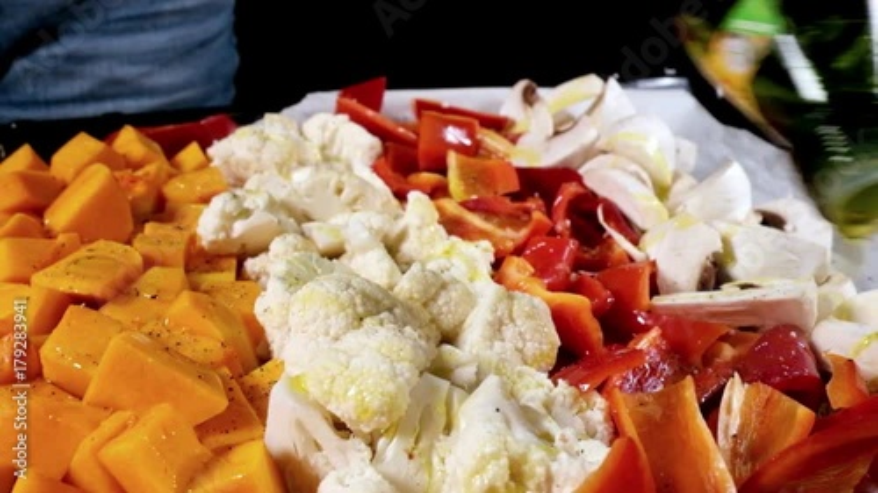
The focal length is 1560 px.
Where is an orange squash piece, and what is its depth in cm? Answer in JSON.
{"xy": [155, 379], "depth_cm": 39.7}
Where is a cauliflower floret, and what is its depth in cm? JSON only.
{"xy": [357, 348], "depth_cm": 40.5}
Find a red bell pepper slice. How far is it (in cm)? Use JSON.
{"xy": [187, 134], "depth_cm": 56.7}
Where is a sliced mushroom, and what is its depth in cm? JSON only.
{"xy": [747, 304], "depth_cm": 46.5}
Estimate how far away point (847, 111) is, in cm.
34.8
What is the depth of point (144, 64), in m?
0.621
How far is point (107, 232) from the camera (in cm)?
47.9
